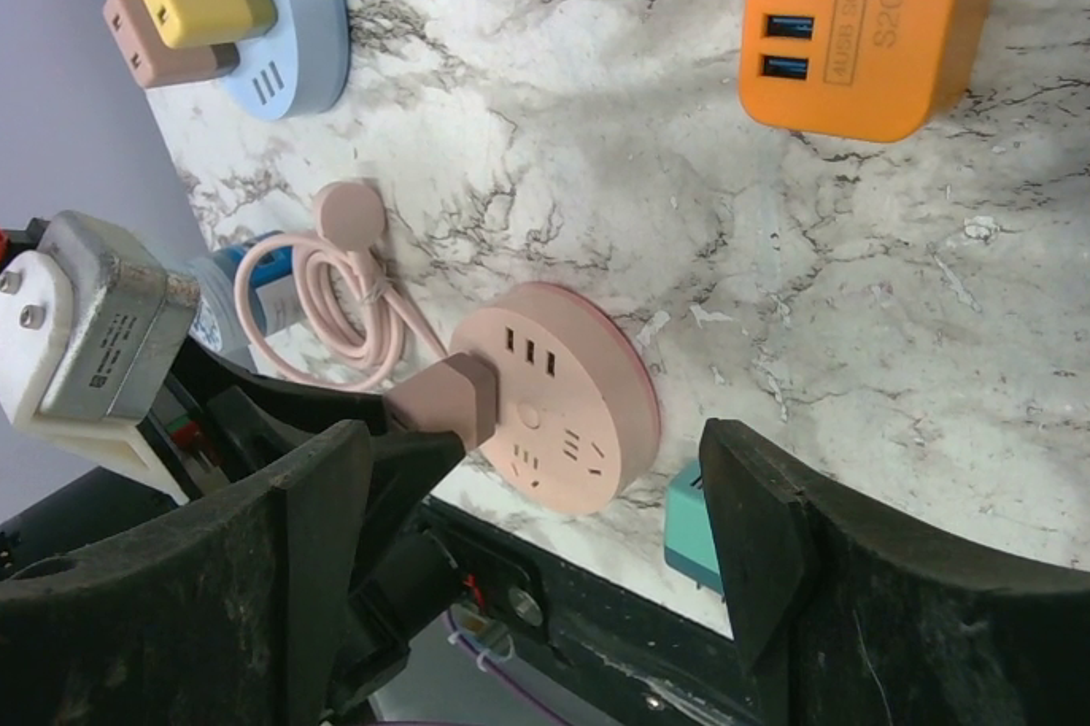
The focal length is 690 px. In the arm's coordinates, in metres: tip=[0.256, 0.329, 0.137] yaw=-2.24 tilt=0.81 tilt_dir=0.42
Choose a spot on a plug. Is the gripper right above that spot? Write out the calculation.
Plug: at (164, 65)
Going straight down, the gripper lands at: (796, 264)
Error right in the picture ≈ -0.291 m
Error up in the picture ≈ 0.041 m
Picture right, in the arm's axes = (cos(yaw), sin(yaw)) = (cos(-2.24), sin(-2.24)) = (-0.620, -0.784)
Picture up, in the arm's axes = (-sin(yaw), cos(yaw)) = (0.784, -0.620)
Move = error right · picture right + error up · picture up = -0.291 · (-0.620, -0.784) + 0.041 · (0.784, -0.620) = (0.213, 0.203) m
Target = tip + move = (0.256, 0.329) + (0.213, 0.203) = (0.469, 0.532) m
Length of the move = √(0.213² + 0.203²) = 0.294 m
Lined up (within 0.02 m)? 0.294 ≥ 0.02, so no
